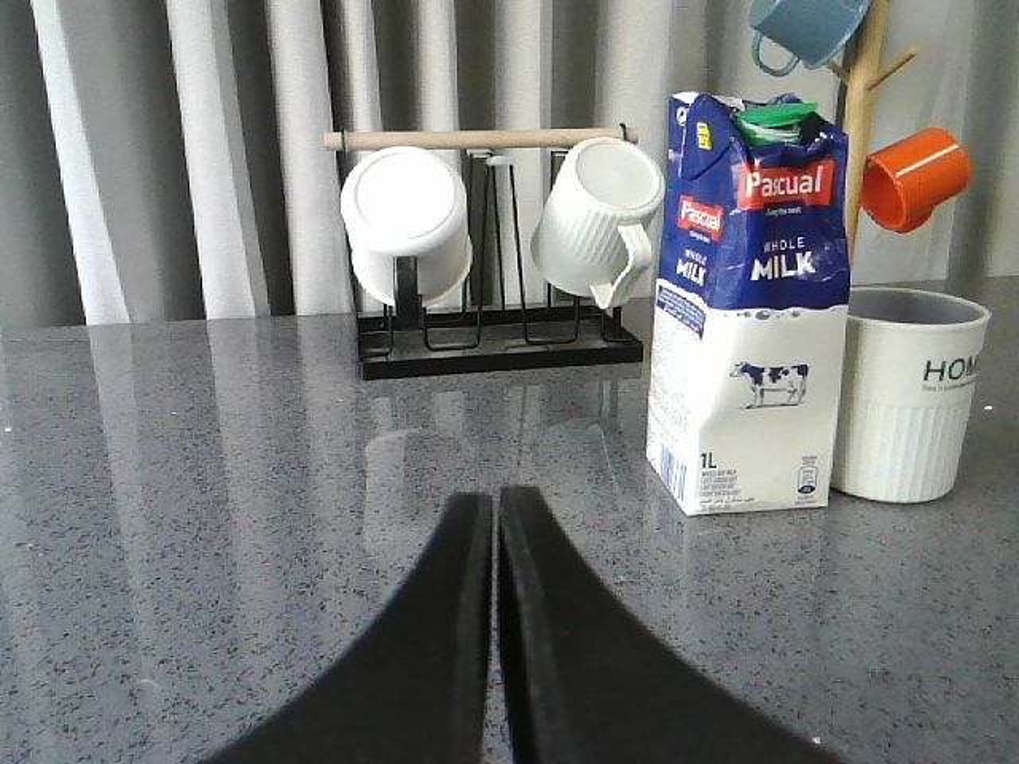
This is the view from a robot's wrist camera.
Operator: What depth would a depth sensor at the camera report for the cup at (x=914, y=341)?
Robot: approximately 37.2 cm
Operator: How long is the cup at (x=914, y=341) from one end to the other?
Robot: approximately 11.6 cm
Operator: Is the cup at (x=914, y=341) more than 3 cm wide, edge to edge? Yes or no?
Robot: yes
